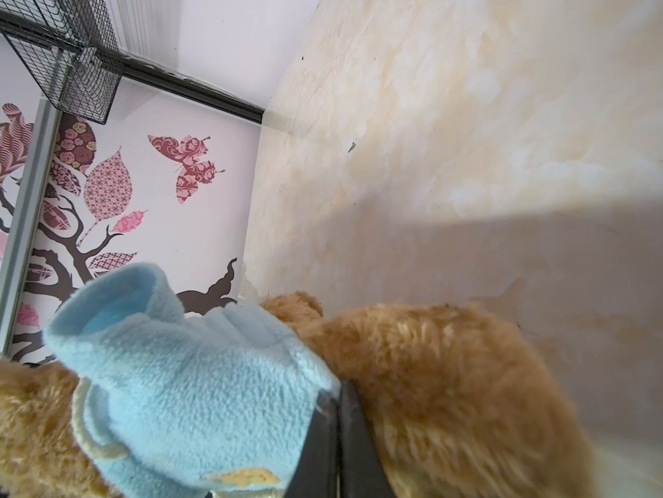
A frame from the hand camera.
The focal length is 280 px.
point x=160, y=250 or point x=646, y=320 nearer to camera
Answer:
The closer one is point x=646, y=320.
farther from camera: point x=78, y=205 than point x=632, y=15? True or false?
Answer:
true
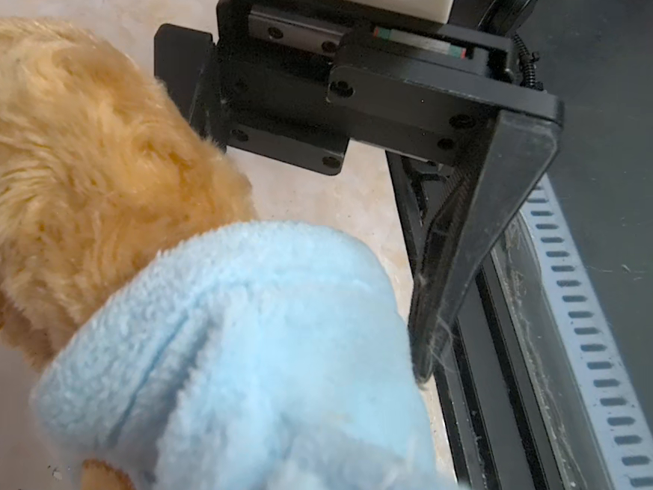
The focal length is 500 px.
point x=610, y=149 or point x=501, y=464 nearer to camera
Answer:
The closer one is point x=501, y=464.
farther from camera: point x=193, y=463 than point x=602, y=253? True or false?
Answer:
false
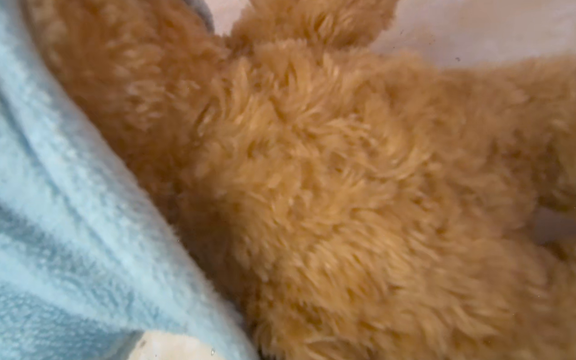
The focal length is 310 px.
farther from camera: point x=574, y=9 than point x=65, y=345? True or false?
Answer:
true
